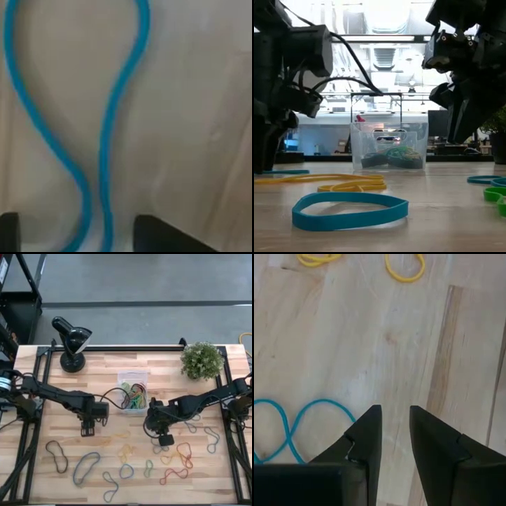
Estimate the camera's range to the spot at (151, 24). -> 10 centimetres
Estimate the camera's range to the spot at (169, 227). -> 10 centimetres
Estimate the camera's range to the spot at (161, 224). -> 10 centimetres
Estimate the camera's range to the spot at (126, 58). -> 10 centimetres
Estimate the camera's range to the spot at (95, 121). -> 10 centimetres
Estimate the camera's range to the spot at (85, 193). -> 10 centimetres
So how far away from us is the spot at (37, 57) in this picture? -> 9 centimetres
